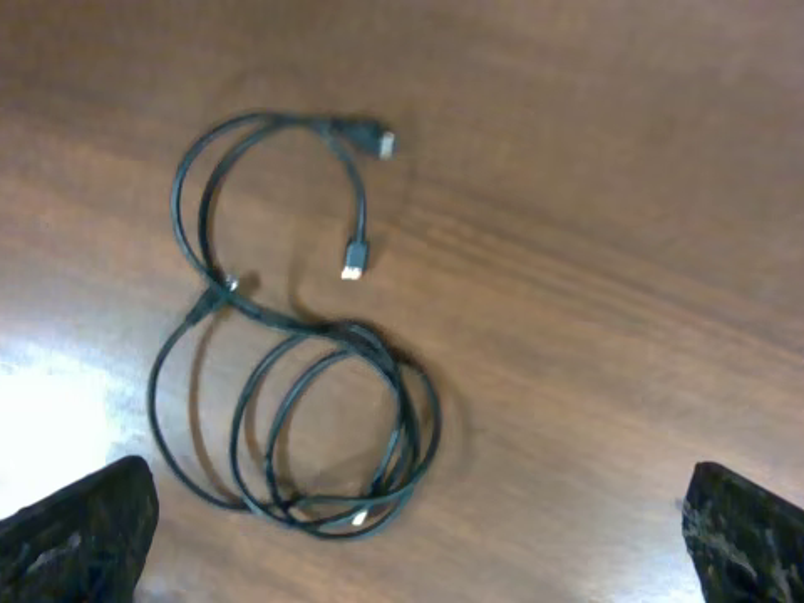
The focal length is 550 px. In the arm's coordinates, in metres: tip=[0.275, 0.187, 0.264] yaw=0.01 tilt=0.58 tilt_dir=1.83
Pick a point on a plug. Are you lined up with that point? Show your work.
Plug: at (354, 268)
Going straight down, the gripper lands at: (491, 404)
Error right in the image ~ -0.092 m
Error up in the image ~ 0.092 m
Image right, in the arm's axes = (cos(yaw), sin(yaw)) = (cos(0.01), sin(0.01)) = (1.000, 0.010)
Image up, in the arm's axes = (-sin(yaw), cos(yaw)) = (-0.010, 1.000)
Move = error right * image right + error up * image up = -0.092 * (1.000, 0.010) + 0.092 * (-0.010, 1.000) = (-0.093, 0.091) m
New position = tip + move = (0.275, 0.187) + (-0.093, 0.091) = (0.182, 0.278) m
Length of the move = sqrt((-0.093)**2 + 0.091**2) = 0.130 m
Lined up (within 0.02 m)? 0.130 >= 0.02, so no
